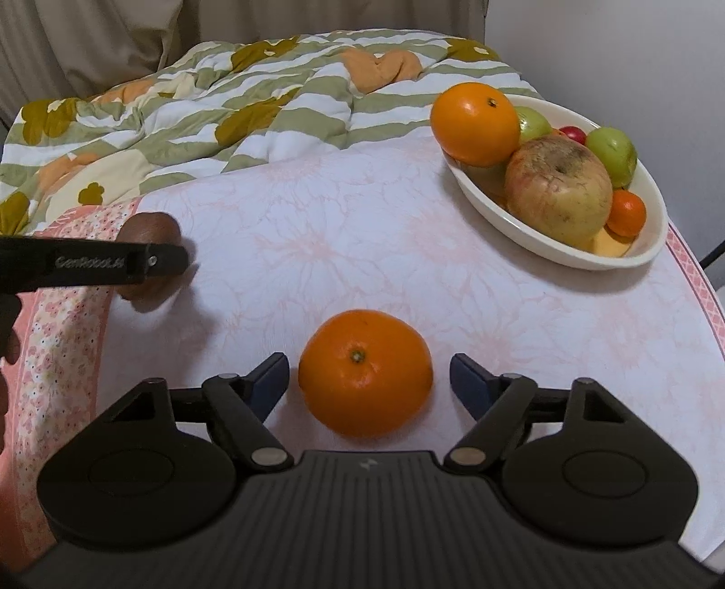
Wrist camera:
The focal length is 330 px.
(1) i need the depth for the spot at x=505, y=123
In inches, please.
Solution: 6.9 inches or so.
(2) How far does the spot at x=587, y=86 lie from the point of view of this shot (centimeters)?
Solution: I'd say 65.7 centimeters.
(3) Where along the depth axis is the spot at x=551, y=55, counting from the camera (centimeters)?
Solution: About 73.5 centimeters from the camera.
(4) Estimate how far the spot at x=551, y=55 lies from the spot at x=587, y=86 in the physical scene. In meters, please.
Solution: ~0.177 meters
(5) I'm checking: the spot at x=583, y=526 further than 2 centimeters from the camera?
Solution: yes
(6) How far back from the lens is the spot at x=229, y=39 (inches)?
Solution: Maybe 38.4 inches.
